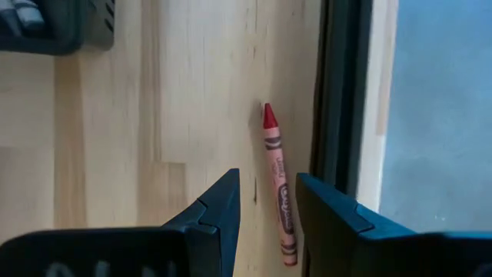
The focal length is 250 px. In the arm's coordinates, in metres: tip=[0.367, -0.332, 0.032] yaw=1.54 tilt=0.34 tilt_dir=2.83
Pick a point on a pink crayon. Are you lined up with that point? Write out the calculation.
Pink crayon: pixel (270, 125)
Where the gripper would land: (264, 169)
Offset right in the image ≈ 0.002 m
Offset up in the image ≈ 0.025 m
Image right, in the arm's axes = (cos(yaw), sin(yaw)) = (cos(1.54), sin(1.54)) = (0.031, 1.000)
Image up, in the arm's axes = (-sin(yaw), cos(yaw)) = (-1.000, 0.031)
Move = offset right × image right + offset up × image up = 0.002 × (0.031, 1.000) + 0.025 × (-1.000, 0.031) = (-0.025, 0.003) m
Goal = tip + move = (0.367, -0.332) + (-0.025, 0.003) = (0.342, -0.329) m
Length of the move = √((-0.025)² + 0.003²) = 0.025 m
Lined up (within 0.02 m)? 0.025 ≥ 0.02, so no
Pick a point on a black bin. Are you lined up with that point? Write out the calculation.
Black bin: pixel (79, 19)
Where the gripper would land: (264, 169)
Offset right in the image ≈ -0.070 m
Offset up in the image ≈ 0.059 m
Image right, in the arm's axes = (cos(yaw), sin(yaw)) = (cos(1.54), sin(1.54)) = (0.031, 1.000)
Image up, in the arm's axes = (-sin(yaw), cos(yaw)) = (-1.000, 0.031)
Move = offset right × image right + offset up × image up = -0.070 × (0.031, 1.000) + 0.059 × (-1.000, 0.031) = (-0.061, -0.068) m
Goal = tip + move = (0.367, -0.332) + (-0.061, -0.068) = (0.306, -0.400) m
Length of the move = √((-0.061)² + (-0.068)²) = 0.091 m
Lined up (within 0.02 m)? 0.091 ≥ 0.02, so no
